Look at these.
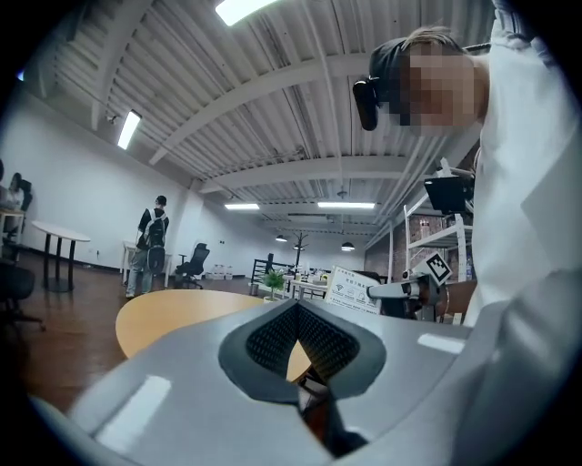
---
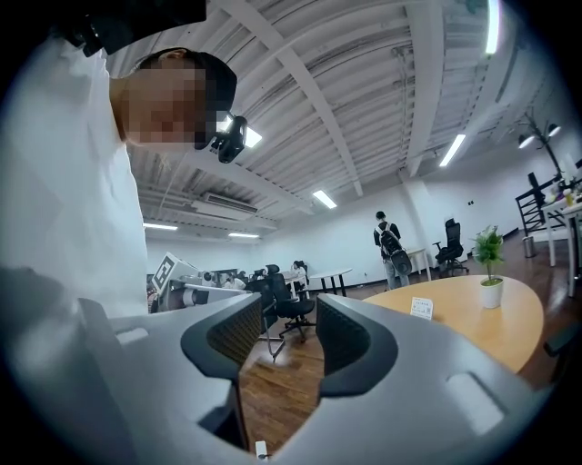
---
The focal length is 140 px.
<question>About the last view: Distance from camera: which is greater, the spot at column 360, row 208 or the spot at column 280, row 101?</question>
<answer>the spot at column 360, row 208</answer>
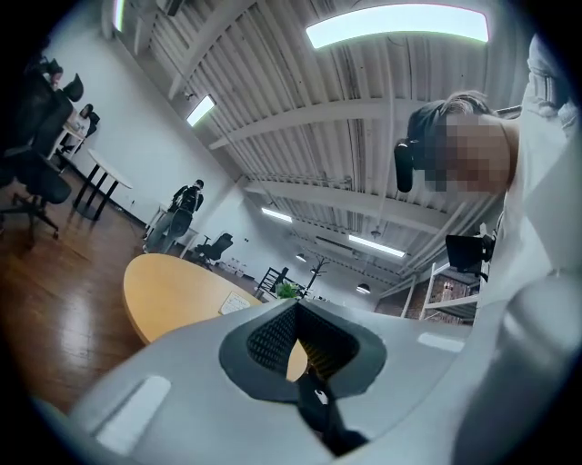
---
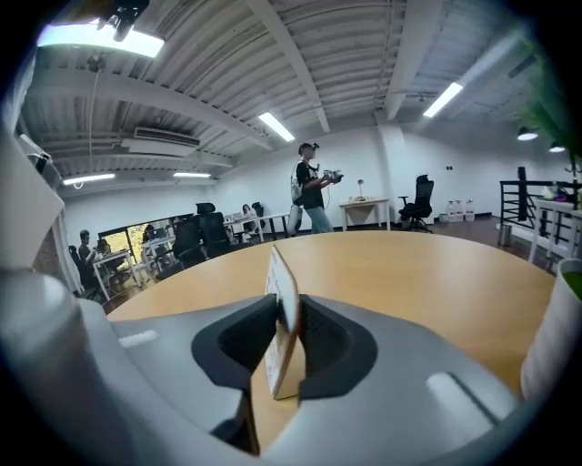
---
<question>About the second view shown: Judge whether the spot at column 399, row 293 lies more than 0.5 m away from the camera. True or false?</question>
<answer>true</answer>
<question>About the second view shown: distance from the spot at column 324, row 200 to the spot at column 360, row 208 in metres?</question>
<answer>about 1.70 m</answer>
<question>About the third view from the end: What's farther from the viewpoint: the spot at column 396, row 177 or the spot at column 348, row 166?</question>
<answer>the spot at column 396, row 177</answer>
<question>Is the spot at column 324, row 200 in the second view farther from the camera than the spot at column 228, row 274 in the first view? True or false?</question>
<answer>false</answer>
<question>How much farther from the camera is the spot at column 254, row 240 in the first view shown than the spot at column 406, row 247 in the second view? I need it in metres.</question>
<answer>2.79 m</answer>
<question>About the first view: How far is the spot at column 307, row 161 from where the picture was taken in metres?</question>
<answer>about 2.47 m</answer>
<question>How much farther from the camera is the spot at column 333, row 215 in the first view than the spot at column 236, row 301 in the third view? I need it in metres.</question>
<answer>4.04 m</answer>
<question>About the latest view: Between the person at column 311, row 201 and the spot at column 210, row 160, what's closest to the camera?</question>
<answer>the person at column 311, row 201</answer>
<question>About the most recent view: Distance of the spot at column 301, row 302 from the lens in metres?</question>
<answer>about 0.08 m</answer>
